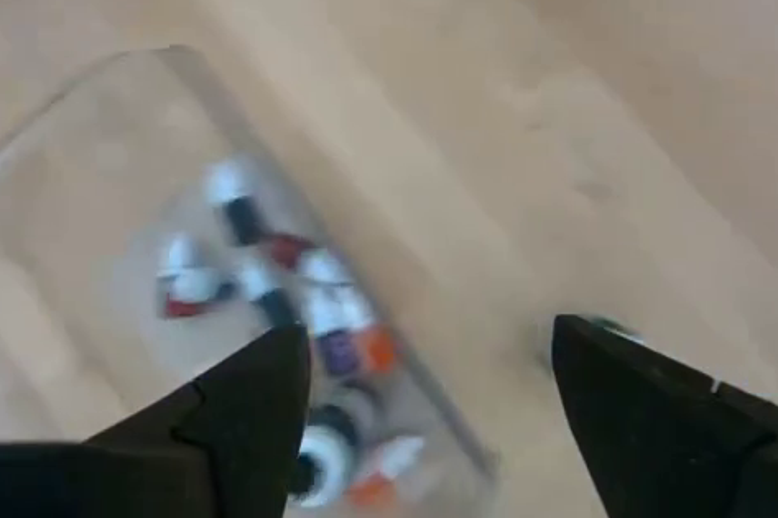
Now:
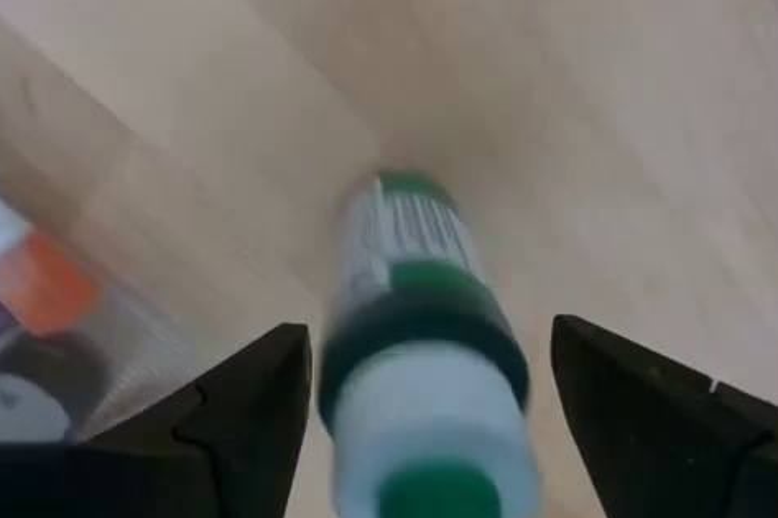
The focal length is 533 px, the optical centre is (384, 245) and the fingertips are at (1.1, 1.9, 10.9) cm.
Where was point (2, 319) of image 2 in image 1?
[355, 360]
